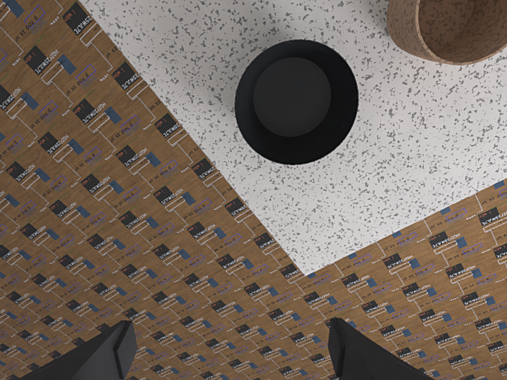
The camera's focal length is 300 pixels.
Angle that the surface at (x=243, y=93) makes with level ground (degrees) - 70°
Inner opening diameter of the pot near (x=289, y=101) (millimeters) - 162 millimeters
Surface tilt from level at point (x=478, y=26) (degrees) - 85°
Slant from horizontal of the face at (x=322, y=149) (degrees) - 73°
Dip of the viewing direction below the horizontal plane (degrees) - 63°
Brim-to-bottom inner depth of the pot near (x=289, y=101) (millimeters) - 64 millimeters
